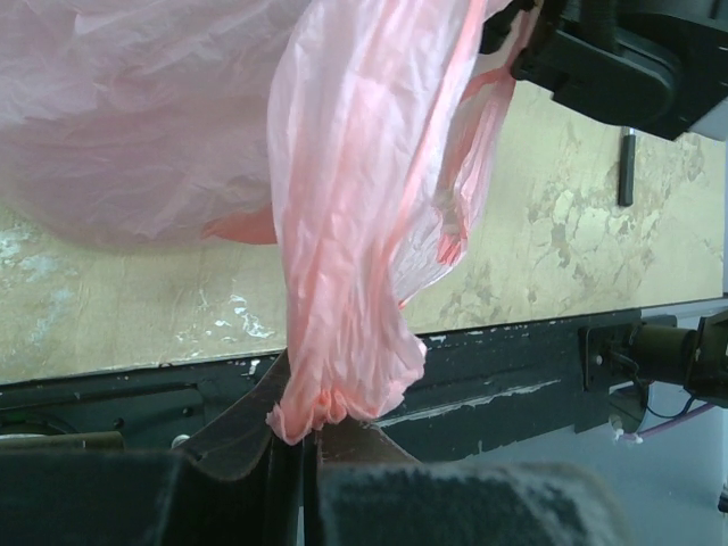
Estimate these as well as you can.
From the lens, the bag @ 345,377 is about 9.6 cm away.
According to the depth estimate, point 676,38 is 17.8 cm from the camera.
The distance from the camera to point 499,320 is 47.2 cm.
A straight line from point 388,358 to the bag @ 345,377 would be 1.1 cm long.
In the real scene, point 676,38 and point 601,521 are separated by 19.9 cm, point to point.
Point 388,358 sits 10.3 cm from the camera.
